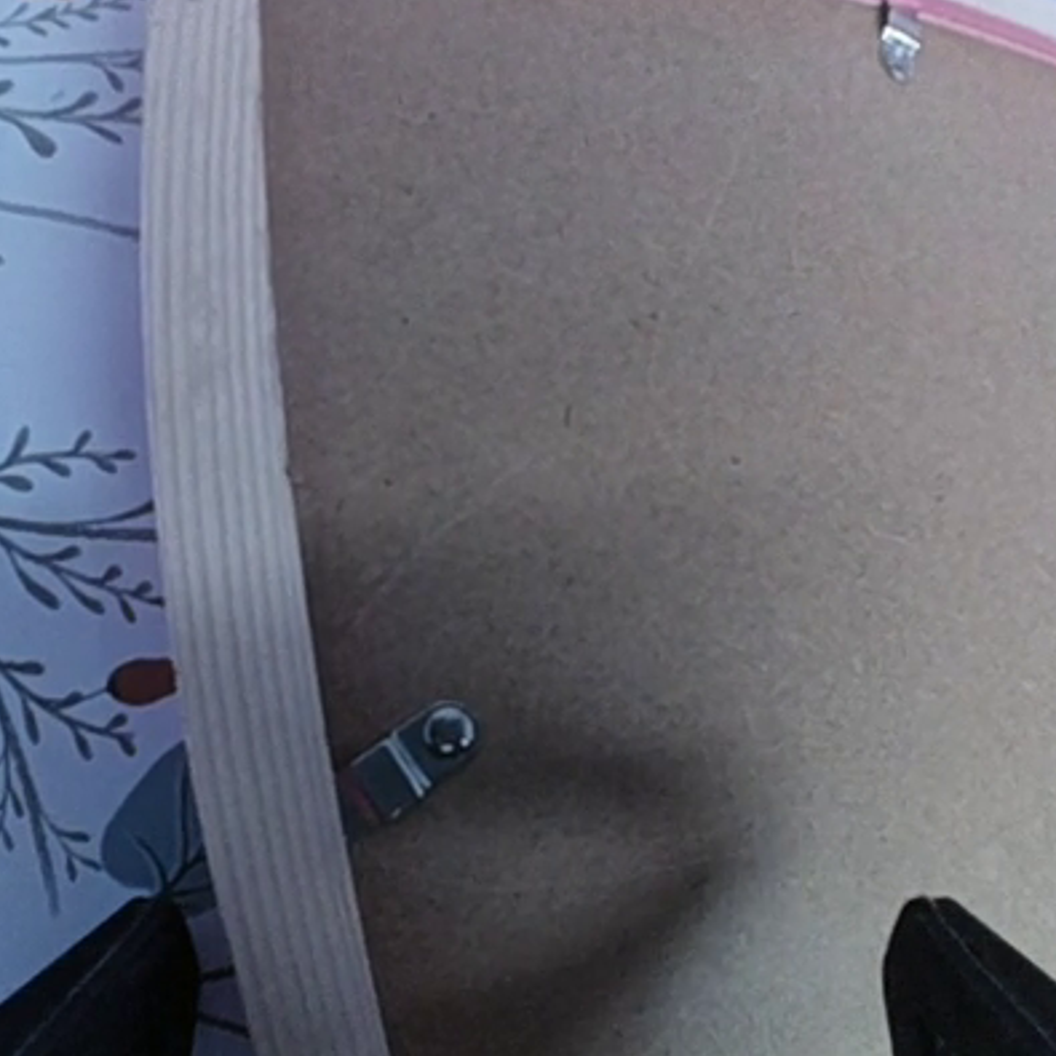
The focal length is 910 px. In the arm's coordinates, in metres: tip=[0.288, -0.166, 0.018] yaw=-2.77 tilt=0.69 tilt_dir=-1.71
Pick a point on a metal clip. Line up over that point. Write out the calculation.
Metal clip: pixel (394, 776)
Going straight down, the gripper lands at: (500, 925)
Gap right in the image ~ -0.014 m
Gap up in the image ~ 0.019 m
Image right, in the arm's axes = (cos(yaw), sin(yaw)) = (cos(-2.77), sin(-2.77)) = (-0.932, -0.363)
Image up, in the arm's axes = (-sin(yaw), cos(yaw)) = (0.363, -0.932)
Move = gap right * image right + gap up * image up = -0.014 * (-0.932, -0.363) + 0.019 * (0.363, -0.932) = (0.020, -0.013) m
Goal = tip + move = (0.288, -0.166) + (0.020, -0.013) = (0.308, -0.179) m
Length of the move = sqrt(0.020**2 + (-0.013)**2) = 0.024 m
Lined up before the move (within 0.02 m)? 0.024 >= 0.02, so no
